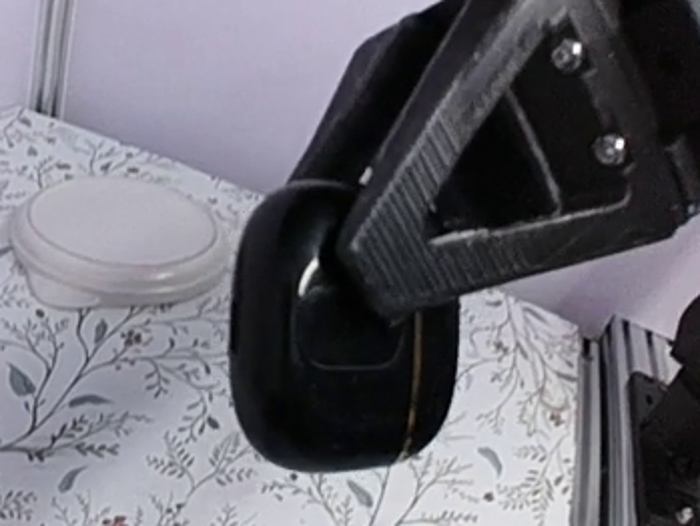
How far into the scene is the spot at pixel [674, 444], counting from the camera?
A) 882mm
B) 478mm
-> B
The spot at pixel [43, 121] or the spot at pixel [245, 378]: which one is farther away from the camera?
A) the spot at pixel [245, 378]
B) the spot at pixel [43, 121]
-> B
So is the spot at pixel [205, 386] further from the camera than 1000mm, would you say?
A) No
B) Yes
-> A
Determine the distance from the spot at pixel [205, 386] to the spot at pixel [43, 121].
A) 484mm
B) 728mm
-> A
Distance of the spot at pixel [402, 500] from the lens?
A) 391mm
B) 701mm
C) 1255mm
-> A
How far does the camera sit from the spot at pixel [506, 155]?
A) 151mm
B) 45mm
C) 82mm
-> A
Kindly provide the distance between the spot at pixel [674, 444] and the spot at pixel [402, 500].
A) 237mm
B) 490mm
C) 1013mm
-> A
